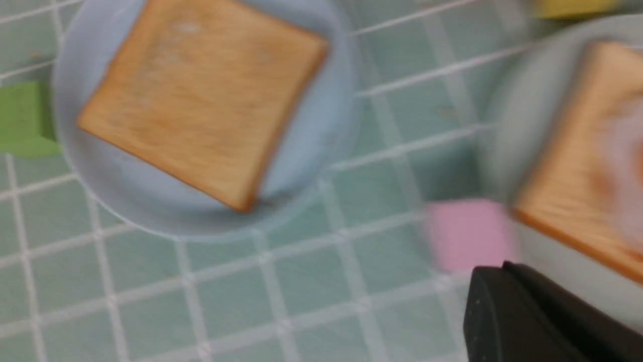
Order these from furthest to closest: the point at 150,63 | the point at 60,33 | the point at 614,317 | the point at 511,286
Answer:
the point at 60,33, the point at 150,63, the point at 614,317, the point at 511,286

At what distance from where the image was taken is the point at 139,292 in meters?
0.27

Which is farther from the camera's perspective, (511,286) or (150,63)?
(150,63)

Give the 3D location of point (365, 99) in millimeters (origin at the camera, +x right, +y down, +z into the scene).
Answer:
(26, -54, 282)

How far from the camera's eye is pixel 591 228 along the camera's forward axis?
0.781 feet

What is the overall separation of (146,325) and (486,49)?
264 millimetres

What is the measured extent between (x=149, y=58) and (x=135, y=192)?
8.2 cm

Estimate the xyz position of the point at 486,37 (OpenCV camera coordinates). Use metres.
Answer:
(0.101, -0.093, 0.284)

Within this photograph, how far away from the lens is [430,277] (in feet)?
0.85

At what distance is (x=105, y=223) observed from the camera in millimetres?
281

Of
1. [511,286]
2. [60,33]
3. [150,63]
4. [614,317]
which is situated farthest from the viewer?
[60,33]

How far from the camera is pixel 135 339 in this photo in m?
0.27

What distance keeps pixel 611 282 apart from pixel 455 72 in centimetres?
14.8

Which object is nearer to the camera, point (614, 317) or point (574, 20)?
point (614, 317)

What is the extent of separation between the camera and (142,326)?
0.27 meters

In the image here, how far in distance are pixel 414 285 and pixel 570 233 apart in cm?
8.7

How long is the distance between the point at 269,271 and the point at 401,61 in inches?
6.02

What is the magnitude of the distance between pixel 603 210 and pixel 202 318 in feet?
0.74

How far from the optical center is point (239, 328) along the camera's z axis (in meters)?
0.26

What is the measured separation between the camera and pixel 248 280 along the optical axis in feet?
0.88

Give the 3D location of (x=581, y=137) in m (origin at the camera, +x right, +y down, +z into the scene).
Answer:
(0.138, -0.027, 0.246)

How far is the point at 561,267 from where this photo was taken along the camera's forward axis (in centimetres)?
25.0
